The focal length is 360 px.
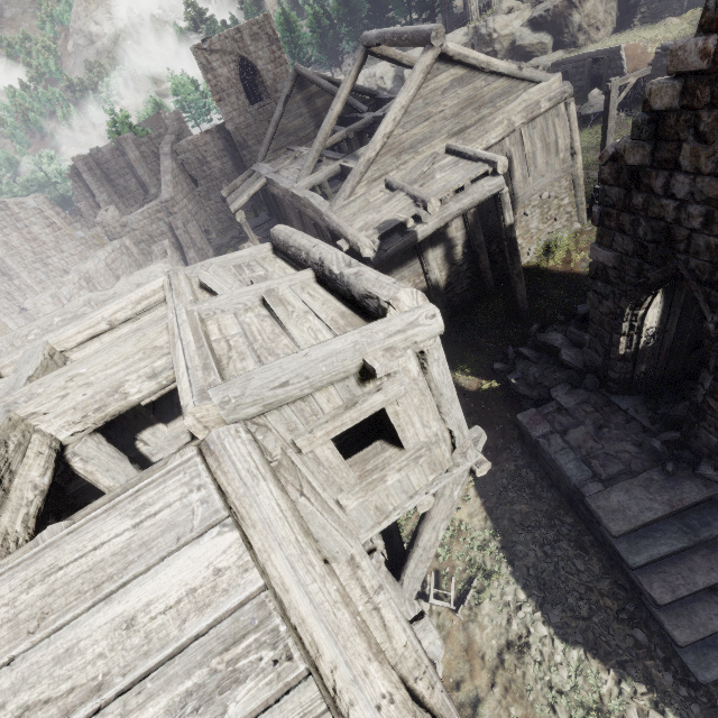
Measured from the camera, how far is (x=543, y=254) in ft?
48.0

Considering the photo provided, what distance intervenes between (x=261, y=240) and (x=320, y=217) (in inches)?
409

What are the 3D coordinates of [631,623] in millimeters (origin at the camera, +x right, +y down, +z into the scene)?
(5388, 5232, 7109)

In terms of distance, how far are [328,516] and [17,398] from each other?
13.6 ft

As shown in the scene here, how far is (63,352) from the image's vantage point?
6.20m

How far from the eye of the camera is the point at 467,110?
11133 mm

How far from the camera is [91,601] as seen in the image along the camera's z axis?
8.38 feet

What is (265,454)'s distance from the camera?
320 cm

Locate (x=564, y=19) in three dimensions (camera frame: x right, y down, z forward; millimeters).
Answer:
(15563, -25656, 27141)

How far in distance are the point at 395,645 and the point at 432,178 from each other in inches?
431

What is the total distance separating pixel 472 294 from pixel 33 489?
13954 millimetres

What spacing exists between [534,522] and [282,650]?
27.5 ft

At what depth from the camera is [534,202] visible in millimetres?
13633

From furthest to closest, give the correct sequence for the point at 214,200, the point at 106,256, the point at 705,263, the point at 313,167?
the point at 214,200, the point at 106,256, the point at 313,167, the point at 705,263

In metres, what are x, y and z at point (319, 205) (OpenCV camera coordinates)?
(-1.28, -4.93, 11.55)

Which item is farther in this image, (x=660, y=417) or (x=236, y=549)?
(x=660, y=417)

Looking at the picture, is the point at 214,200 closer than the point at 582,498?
No

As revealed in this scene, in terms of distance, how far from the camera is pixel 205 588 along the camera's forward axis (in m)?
2.55

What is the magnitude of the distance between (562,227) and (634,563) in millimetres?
12500

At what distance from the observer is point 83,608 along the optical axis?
254cm

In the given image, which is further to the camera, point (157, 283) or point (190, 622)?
point (157, 283)

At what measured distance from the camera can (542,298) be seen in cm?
1322

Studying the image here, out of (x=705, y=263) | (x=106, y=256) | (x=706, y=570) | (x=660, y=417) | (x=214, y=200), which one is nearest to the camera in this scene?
(x=705, y=263)
